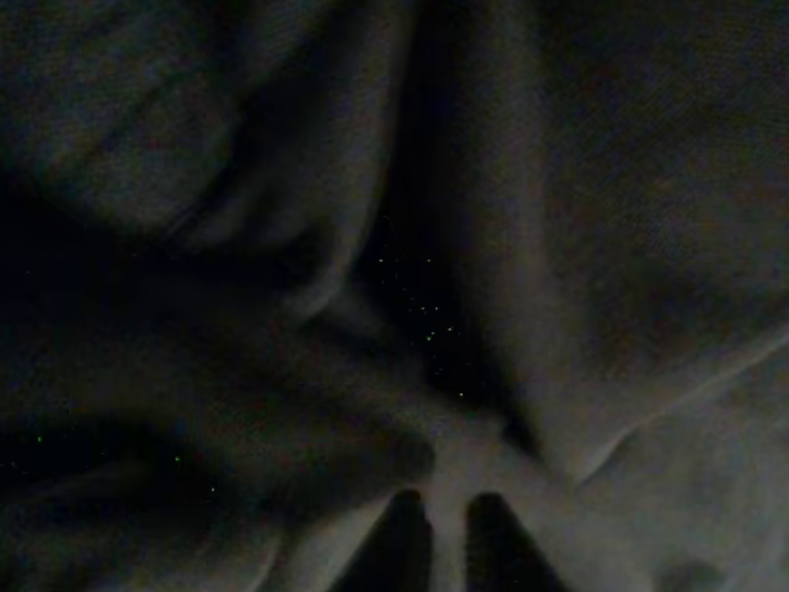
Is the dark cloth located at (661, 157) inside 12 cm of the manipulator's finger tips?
Yes.

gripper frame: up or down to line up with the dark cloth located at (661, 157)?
Up.

